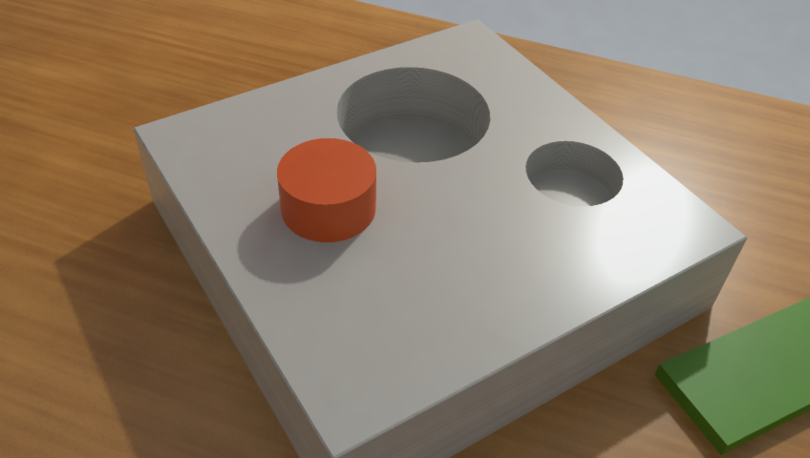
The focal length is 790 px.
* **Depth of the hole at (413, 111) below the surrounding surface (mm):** 25
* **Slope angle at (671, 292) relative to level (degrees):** 90
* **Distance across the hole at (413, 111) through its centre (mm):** 55
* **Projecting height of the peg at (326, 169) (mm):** 16
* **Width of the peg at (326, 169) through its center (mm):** 29
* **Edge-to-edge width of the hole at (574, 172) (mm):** 32
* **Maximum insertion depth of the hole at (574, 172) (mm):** 13
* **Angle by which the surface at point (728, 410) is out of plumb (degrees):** 90
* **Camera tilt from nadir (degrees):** 44
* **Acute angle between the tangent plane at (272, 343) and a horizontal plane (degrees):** 0
